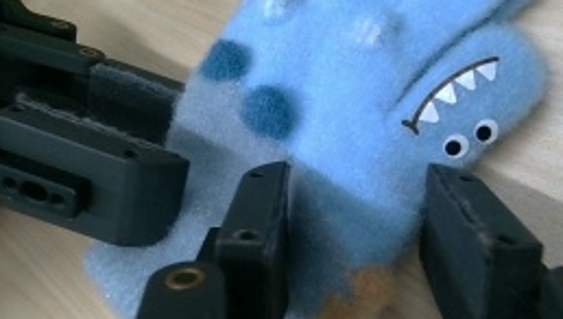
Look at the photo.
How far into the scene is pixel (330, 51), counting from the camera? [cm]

About 12.6 cm.

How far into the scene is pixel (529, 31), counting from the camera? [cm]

About 11.2 cm.

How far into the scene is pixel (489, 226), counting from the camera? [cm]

About 7.0 cm.

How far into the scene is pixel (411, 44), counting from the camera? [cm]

About 11.8 cm.

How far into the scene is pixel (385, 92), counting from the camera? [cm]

About 11.5 cm.

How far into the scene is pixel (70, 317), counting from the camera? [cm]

About 15.7 cm.

